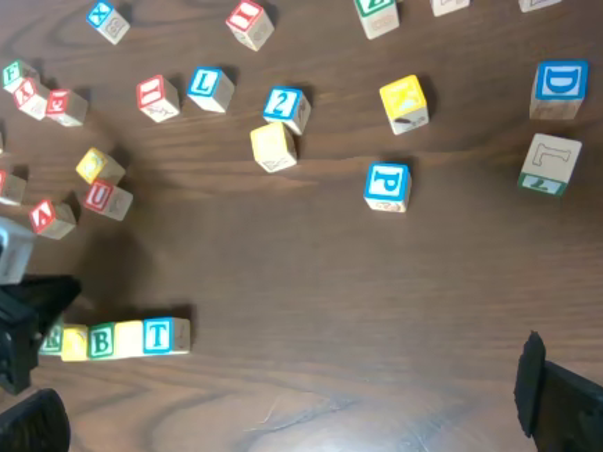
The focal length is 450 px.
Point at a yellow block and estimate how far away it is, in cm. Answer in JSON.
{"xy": [401, 94], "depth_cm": 35.3}
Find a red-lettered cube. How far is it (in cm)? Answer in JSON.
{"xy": [53, 221], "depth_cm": 45.9}
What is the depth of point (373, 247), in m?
0.37
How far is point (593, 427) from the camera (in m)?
0.07
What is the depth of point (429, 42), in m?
0.39
